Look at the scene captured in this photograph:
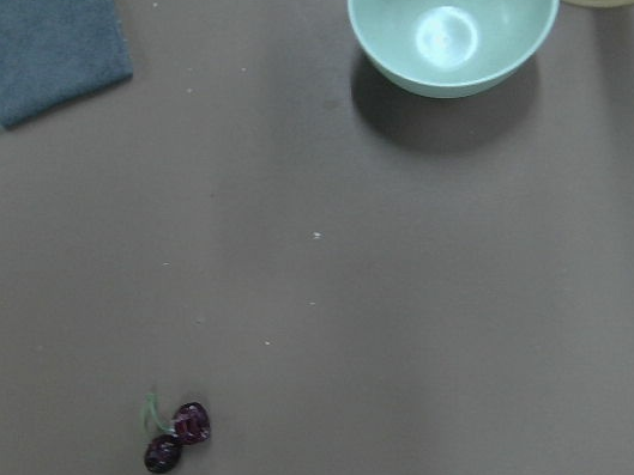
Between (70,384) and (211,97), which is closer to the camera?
(70,384)

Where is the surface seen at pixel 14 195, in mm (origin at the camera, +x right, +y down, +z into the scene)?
(-240, -33, 446)

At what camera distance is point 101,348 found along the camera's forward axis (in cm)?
40.8

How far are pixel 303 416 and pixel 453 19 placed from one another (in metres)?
0.304

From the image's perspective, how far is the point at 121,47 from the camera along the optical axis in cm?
44.9

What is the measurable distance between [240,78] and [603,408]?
0.349 meters

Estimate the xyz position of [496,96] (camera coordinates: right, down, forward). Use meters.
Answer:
(0.131, -0.103, 0.403)

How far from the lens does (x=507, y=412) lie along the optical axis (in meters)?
0.357

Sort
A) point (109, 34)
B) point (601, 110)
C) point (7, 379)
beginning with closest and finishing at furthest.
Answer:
1. point (601, 110)
2. point (7, 379)
3. point (109, 34)

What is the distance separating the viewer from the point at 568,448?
0.347 m

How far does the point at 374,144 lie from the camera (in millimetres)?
409

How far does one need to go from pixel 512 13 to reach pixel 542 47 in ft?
0.124

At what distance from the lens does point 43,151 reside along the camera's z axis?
45.0 cm

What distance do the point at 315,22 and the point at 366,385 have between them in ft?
0.916

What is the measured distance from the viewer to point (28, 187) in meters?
0.446

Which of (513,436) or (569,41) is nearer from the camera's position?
(513,436)

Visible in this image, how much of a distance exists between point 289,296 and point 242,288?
0.035 m

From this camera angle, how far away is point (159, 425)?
15.14 inches

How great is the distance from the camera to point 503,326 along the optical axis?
36.8 cm

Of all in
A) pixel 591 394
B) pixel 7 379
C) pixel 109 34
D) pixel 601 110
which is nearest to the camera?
pixel 591 394

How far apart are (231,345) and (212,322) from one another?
0.072ft

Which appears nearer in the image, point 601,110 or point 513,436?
point 513,436

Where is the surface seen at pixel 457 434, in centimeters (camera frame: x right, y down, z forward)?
(9.2, 12.9, 35.9)
